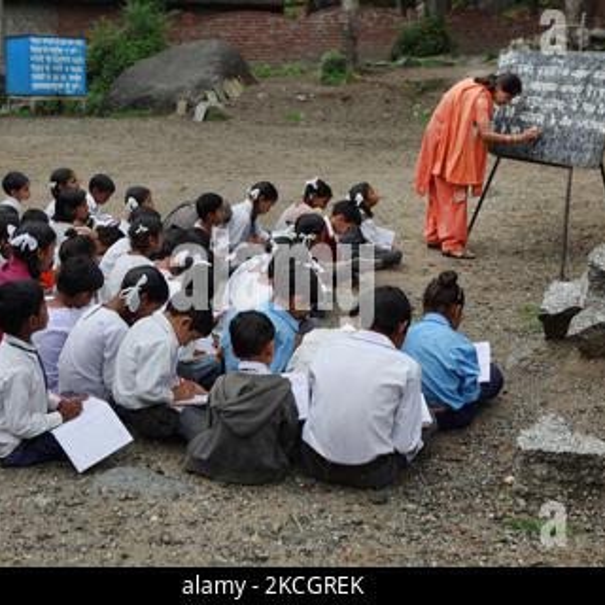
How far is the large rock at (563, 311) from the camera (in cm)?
549.6
